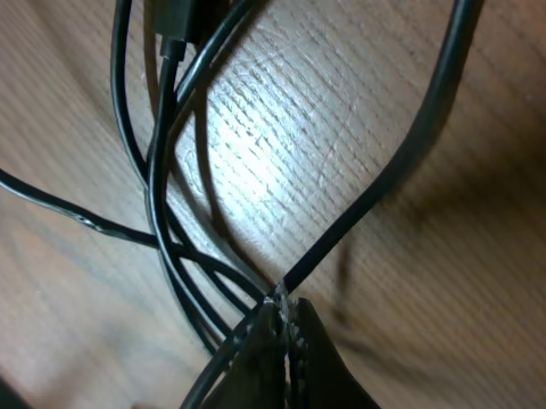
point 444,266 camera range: 0.117 metres
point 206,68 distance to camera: 0.119 metres
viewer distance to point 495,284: 0.113 metres
